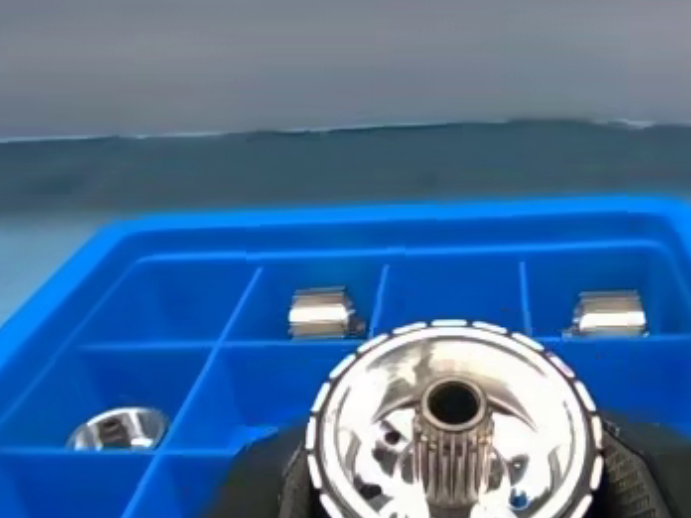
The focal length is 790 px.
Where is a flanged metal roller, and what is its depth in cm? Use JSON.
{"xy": [455, 437], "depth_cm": 8.6}
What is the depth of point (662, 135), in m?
0.518
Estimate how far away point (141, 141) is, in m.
0.603
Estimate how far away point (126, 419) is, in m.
0.259
